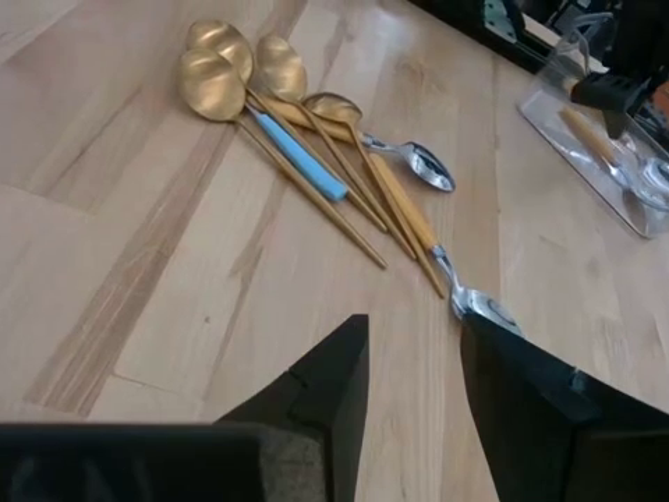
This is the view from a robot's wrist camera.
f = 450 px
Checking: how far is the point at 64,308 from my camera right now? 23.0 cm
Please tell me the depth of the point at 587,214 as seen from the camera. 46.5 cm
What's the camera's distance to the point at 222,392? 23.6 cm
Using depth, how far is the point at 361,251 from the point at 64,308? 17.8 cm
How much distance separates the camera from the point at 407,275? 32.4 cm
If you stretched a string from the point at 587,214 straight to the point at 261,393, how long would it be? 49.3 cm
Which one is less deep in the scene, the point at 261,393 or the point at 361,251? the point at 261,393
